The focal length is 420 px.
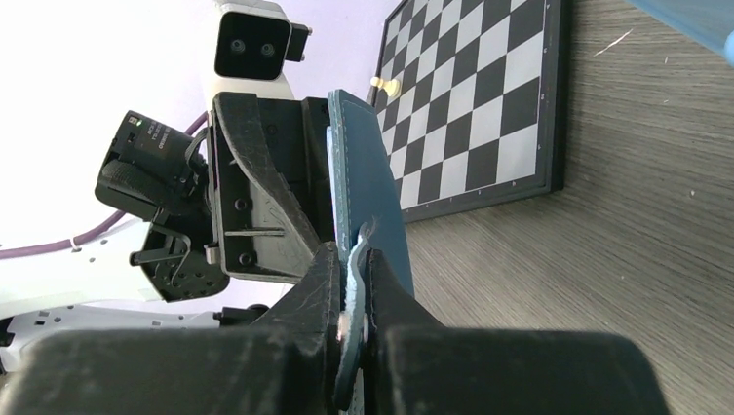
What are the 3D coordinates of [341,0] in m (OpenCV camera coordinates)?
(-0.040, -0.328, 0.664)

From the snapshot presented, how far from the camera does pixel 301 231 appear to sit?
18.8cm

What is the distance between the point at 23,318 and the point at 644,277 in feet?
1.656

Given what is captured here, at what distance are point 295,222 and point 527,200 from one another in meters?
0.181

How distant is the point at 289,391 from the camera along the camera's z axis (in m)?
0.038

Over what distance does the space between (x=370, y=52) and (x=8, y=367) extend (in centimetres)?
62.3

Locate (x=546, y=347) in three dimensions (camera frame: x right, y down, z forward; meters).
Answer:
(0.014, 0.011, 0.033)

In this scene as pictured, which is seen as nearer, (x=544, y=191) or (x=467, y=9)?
(x=544, y=191)

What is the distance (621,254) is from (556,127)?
0.086 meters

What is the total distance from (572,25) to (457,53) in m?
0.114

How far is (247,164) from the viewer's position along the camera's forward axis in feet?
0.691

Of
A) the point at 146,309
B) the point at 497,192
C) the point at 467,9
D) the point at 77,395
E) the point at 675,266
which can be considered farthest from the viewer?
the point at 146,309

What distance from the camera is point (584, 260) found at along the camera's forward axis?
0.246m

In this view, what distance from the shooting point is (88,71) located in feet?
1.980

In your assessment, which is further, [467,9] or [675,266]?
[467,9]

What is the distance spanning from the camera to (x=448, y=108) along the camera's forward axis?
0.383 m

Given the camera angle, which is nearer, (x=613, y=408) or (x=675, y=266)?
(x=613, y=408)

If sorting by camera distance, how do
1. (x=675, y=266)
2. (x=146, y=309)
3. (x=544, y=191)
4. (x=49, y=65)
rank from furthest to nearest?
(x=49, y=65)
(x=146, y=309)
(x=544, y=191)
(x=675, y=266)

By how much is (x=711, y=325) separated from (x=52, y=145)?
0.776 meters

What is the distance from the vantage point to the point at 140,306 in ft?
1.516

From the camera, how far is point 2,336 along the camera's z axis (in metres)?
0.381

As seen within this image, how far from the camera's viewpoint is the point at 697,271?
191mm

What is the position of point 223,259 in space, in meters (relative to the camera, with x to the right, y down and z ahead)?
(-0.077, 0.028, 0.226)
